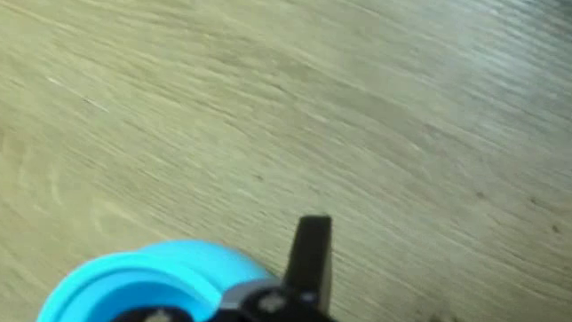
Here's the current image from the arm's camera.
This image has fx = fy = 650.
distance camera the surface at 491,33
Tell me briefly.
The surface at 491,33 sits 27.4 centimeters from the camera.

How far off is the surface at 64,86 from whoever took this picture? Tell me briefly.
In this image, the depth of the surface at 64,86 is roughly 36.0 centimeters.

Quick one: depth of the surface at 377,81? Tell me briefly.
The camera sees the surface at 377,81 at a depth of 29.3 centimeters.

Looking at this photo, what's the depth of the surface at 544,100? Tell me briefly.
The range from the camera to the surface at 544,100 is 26.5 centimeters.

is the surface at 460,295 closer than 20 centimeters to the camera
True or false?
false

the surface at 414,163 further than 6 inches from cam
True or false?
true

